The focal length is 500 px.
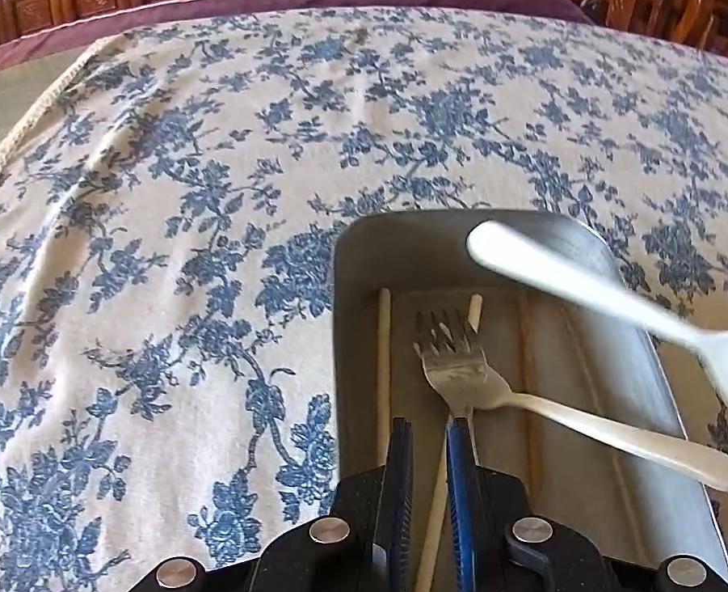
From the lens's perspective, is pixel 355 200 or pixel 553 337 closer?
pixel 553 337

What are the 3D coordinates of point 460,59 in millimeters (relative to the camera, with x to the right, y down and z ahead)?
(92, -240, 455)

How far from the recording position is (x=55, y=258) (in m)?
0.276

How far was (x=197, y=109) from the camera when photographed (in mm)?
390

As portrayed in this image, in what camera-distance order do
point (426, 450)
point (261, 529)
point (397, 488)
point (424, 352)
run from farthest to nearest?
point (424, 352) → point (426, 450) → point (261, 529) → point (397, 488)

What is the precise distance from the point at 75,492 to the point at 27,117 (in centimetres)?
42.2

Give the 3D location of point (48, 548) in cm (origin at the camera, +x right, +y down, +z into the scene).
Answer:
(-14.6, 10.9, 16.8)

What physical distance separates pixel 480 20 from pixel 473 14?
23mm

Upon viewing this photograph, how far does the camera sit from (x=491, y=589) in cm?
6.7

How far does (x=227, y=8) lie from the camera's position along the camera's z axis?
3.052ft

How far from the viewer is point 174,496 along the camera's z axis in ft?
0.618

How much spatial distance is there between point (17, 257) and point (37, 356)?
98 millimetres

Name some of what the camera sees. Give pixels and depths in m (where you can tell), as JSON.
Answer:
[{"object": "white fork", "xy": [625, 435]}, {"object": "grey metal tray", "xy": [634, 342], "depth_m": 0.179}, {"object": "steel fork", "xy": [460, 363], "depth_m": 0.216}]

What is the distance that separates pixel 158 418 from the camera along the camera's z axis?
0.212 m

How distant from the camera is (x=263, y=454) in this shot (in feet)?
0.661

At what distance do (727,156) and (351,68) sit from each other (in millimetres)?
369

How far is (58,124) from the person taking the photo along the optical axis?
0.399m

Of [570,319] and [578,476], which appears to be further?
[570,319]
